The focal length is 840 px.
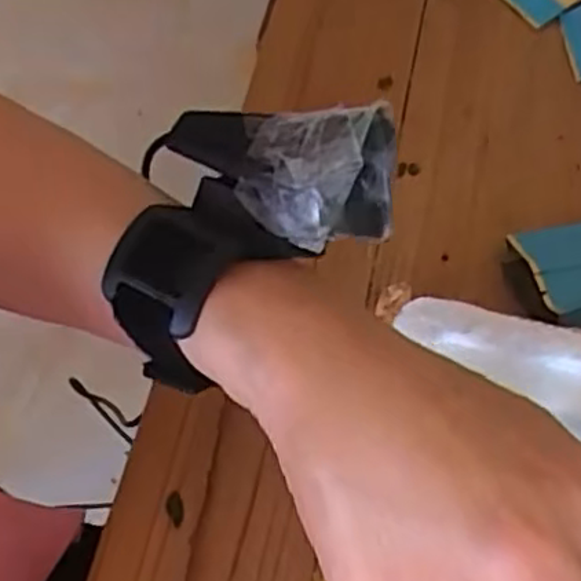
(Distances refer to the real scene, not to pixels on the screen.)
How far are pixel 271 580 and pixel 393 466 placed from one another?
0.456 ft

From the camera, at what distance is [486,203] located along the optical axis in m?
0.44

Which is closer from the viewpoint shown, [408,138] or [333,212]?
[333,212]

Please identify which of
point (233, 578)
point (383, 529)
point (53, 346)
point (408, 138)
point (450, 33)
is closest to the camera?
point (383, 529)

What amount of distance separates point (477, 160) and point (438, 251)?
69mm

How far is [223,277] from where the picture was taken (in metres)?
0.24

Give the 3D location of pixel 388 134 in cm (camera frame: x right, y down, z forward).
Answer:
(3.0, -4.6, 25.1)

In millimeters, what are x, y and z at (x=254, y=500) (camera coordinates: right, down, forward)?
(-15, 87, 344)

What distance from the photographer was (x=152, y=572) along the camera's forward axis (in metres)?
0.33

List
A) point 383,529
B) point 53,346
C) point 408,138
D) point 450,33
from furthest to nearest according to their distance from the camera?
1. point 53,346
2. point 450,33
3. point 408,138
4. point 383,529

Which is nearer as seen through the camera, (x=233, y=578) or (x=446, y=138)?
(x=233, y=578)

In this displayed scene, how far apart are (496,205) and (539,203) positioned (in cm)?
2.4

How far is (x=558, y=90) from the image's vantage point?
0.48m

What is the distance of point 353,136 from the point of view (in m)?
0.24

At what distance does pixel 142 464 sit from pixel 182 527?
33mm

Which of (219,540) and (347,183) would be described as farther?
(219,540)

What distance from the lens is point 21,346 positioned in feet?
3.27

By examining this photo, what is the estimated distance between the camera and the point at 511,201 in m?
0.44

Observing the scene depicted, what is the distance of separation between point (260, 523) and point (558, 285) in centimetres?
17.3

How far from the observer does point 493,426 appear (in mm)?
223

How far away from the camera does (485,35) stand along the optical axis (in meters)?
0.50

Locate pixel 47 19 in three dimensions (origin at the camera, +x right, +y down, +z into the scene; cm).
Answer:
(-45.4, -50.6, 164.8)

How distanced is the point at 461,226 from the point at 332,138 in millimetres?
196
